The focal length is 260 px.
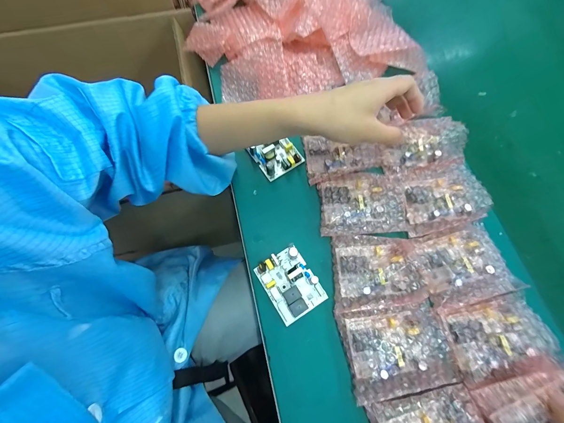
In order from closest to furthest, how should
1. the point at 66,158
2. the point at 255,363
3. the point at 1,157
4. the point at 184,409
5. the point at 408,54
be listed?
1. the point at 1,157
2. the point at 66,158
3. the point at 184,409
4. the point at 408,54
5. the point at 255,363

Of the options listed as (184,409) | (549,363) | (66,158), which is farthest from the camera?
(184,409)

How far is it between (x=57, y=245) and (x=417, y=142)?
42.2 cm

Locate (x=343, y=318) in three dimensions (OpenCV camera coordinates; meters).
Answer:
(0.073, 0.127, 0.315)

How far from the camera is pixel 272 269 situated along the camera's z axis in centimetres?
34.4

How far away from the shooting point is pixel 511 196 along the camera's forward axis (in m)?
0.421

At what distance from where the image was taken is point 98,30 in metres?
0.533

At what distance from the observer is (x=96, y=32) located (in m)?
0.535

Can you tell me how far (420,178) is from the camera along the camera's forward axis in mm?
371

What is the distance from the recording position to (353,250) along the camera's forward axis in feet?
1.120

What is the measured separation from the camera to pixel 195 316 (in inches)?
16.95

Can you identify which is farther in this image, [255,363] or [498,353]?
[255,363]

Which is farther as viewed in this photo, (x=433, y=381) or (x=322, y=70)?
(x=322, y=70)

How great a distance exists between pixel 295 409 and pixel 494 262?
0.966ft

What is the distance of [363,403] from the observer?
282 mm

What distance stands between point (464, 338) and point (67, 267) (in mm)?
401

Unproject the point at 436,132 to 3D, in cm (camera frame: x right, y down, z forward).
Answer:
(21.2, -10.9, 36.4)

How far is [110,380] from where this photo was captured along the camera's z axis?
0.875 ft

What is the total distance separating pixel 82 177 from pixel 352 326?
32.4 centimetres

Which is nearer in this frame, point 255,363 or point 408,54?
point 408,54

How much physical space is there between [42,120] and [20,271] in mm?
141

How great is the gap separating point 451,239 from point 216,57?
0.469 metres

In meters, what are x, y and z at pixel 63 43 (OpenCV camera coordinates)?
(-0.443, -0.340, 0.536)
